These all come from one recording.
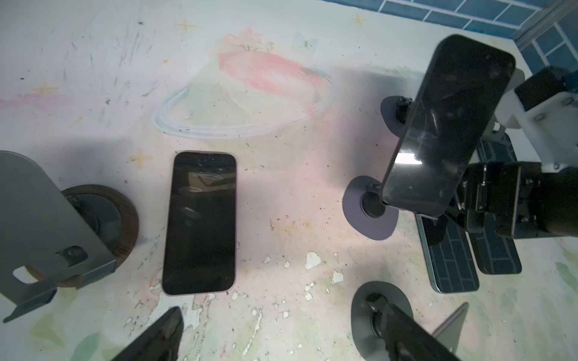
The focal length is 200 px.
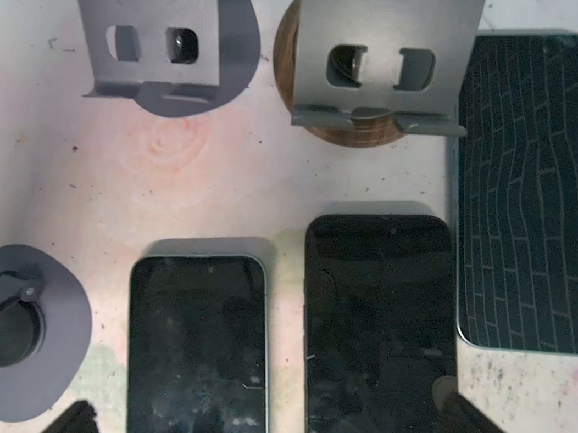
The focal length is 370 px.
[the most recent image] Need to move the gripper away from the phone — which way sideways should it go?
Right
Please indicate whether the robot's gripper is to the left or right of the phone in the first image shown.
Right
